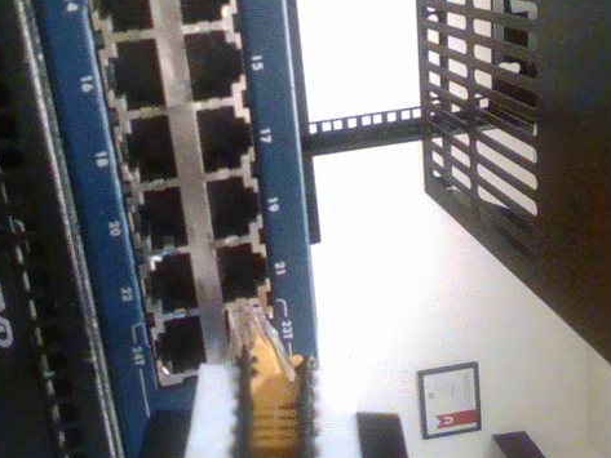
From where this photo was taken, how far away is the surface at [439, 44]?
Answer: Close to 21.3in.
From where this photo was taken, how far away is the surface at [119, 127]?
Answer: Close to 5.7in.
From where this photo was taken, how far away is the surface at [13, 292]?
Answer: Close to 5.5in.
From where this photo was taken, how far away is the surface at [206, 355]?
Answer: Close to 6.4in.
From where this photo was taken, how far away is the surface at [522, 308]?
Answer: Close to 103.9in.
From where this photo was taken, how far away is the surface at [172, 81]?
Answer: Close to 5.6in.
